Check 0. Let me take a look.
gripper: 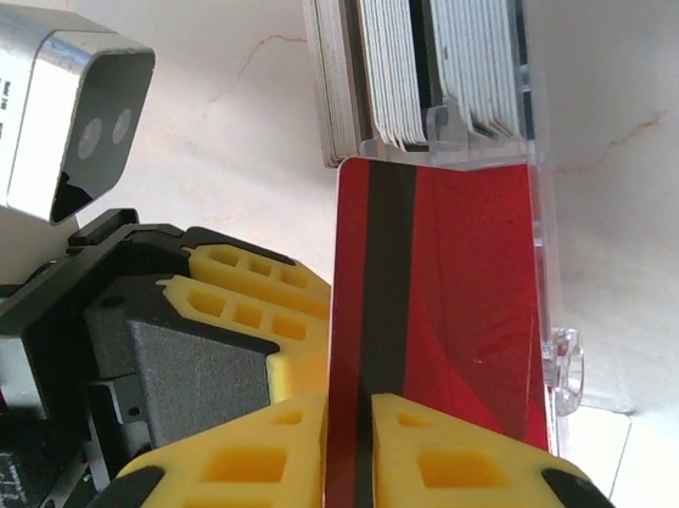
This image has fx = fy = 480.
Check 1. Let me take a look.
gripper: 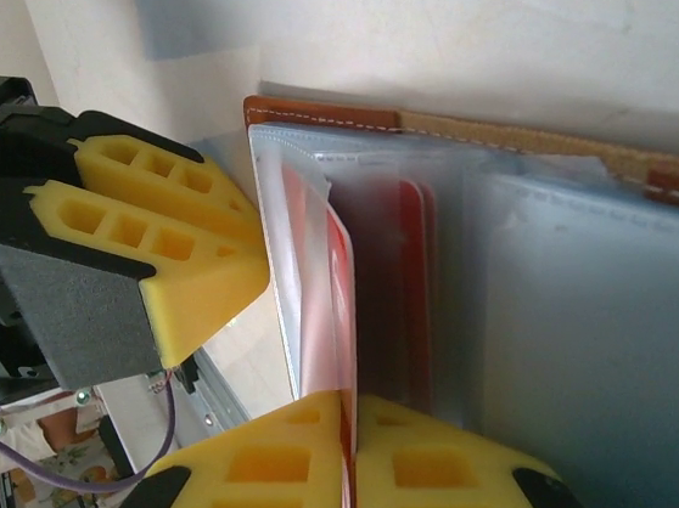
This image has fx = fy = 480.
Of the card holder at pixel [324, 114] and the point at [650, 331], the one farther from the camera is the card holder at pixel [324, 114].
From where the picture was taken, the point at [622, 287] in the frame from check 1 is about 61mm away.
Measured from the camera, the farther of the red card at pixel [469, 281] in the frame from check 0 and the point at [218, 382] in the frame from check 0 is the point at [218, 382] in the frame from check 0.
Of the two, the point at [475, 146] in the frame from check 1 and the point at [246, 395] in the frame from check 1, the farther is the point at [246, 395] in the frame from check 1.
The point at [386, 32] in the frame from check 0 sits 100mm from the camera.
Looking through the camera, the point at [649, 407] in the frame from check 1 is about 63mm away.
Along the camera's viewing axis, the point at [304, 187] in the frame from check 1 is 98mm out.
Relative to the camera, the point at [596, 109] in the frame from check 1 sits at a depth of 56mm.
